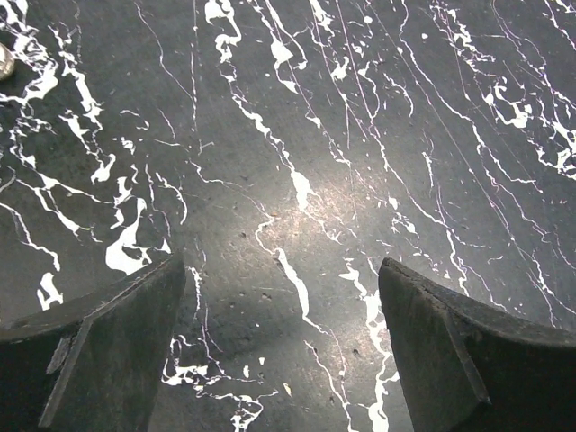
What's the depth of the point at (465, 363) in this frame? Report lengths in centimeters. Say it as you would aloud. Answer: eight centimetres
Let me know the depth of the point at (391, 173). Report lengths in centimeters. Say it as you would aloud. Answer: twenty-six centimetres
What distance is the point at (301, 310) from the camera at? Report lengths in centimeters. Say it as you would aloud. Answer: twenty-four centimetres
Say the depth of the point at (360, 32). Report lengths in centimeters. Say it as you would aloud. Answer: twenty-eight centimetres
Work out how far the point at (557, 139) is from the camera's viewpoint. Report lengths in centimeters. Say it as you would aloud. Answer: twenty-eight centimetres
Please tell me the depth of the point at (166, 68) as seen from the camera. Report lengths in centimeters. Say it as you would aloud. Answer: twenty-six centimetres
Find the depth of the point at (471, 64). Report lengths in centimeters. Say it as you would aloud. Answer: twenty-nine centimetres
